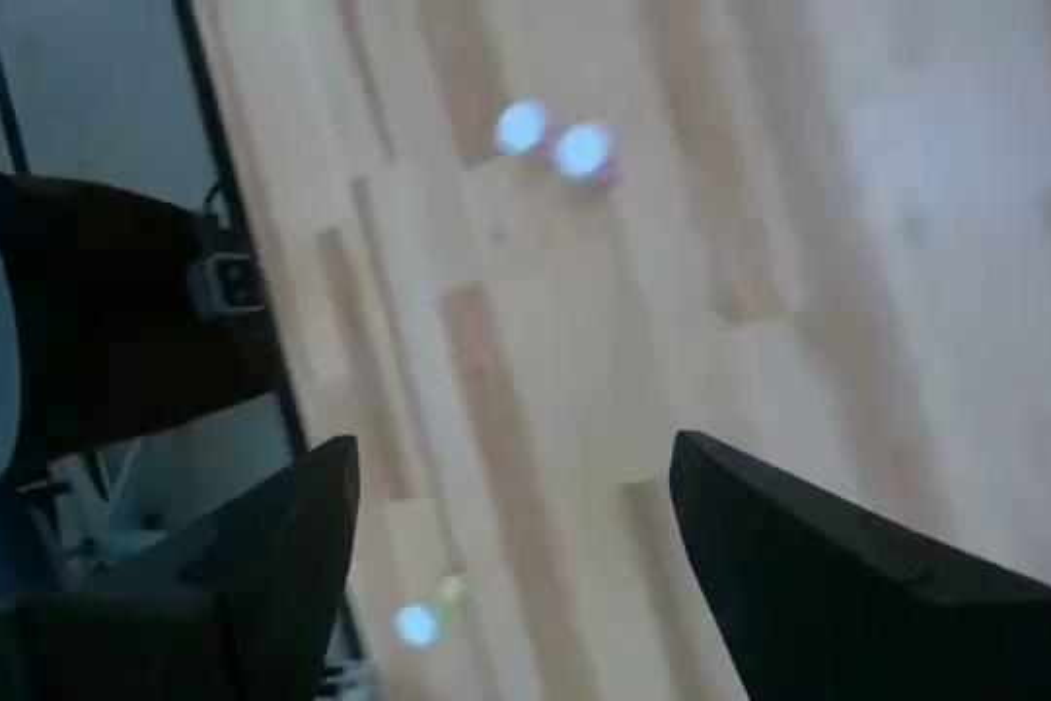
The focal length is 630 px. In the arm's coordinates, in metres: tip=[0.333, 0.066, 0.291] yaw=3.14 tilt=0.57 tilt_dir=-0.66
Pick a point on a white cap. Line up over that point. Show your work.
White cap: pixel (522, 119)
Spot straight below the gripper: (702, 371)
Gap right in the image ≈ -0.086 m
Gap up in the image ≈ 0.139 m
Image right, in the arm's axes = (cos(yaw), sin(yaw)) = (cos(3.14), sin(3.14)) = (-1.000, 0.002)
Image up, in the arm's axes = (-sin(yaw), cos(yaw)) = (-0.002, -1.000)
Move = gap right * image right + gap up * image up = -0.086 * (-1.000, 0.002) + 0.139 * (-0.002, -1.000) = (0.086, -0.139) m
Target = tip + move = (0.333, 0.066) + (0.086, -0.139) = (0.419, -0.073) m
Length of the move = sqrt(0.086^2 + (-0.139)^2) = 0.163 m
Lined up to begin with (within 0.02 m)? 0.163 >= 0.02, so no
